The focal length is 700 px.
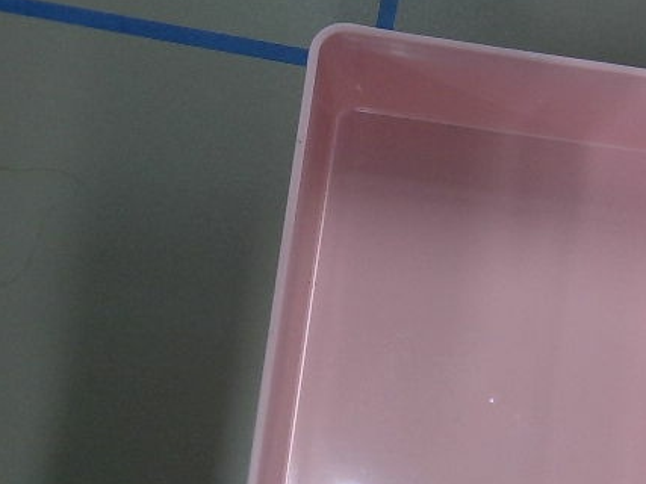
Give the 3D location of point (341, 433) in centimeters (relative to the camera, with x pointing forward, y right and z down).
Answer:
(38.9, 1.0, 10.6)

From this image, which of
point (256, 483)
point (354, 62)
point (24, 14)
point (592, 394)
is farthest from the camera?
point (24, 14)

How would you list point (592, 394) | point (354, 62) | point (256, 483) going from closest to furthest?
point (256, 483)
point (354, 62)
point (592, 394)

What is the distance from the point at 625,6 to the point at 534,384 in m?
0.23

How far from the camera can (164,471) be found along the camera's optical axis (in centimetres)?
39.3

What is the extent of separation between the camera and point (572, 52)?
40.2 centimetres

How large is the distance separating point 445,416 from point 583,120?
179mm

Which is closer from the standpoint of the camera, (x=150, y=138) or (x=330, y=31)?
(x=330, y=31)

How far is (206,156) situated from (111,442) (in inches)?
6.55

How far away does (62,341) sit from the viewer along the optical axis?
1.314ft

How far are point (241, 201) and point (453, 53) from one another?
152 mm

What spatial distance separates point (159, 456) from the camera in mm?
394

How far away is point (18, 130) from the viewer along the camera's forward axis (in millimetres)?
409

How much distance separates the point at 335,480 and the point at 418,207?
158 millimetres

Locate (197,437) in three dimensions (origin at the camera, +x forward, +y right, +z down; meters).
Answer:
(0.394, -0.069, 0.108)

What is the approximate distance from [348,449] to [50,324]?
0.586ft

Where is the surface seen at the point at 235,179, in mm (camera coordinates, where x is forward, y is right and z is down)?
(403, -49, -36)

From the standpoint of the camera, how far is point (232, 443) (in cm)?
39.3

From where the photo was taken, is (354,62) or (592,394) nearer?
(354,62)

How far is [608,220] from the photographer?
392 millimetres

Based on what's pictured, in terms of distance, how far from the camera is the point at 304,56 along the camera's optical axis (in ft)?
1.34

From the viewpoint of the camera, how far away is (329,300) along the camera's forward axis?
0.39 meters
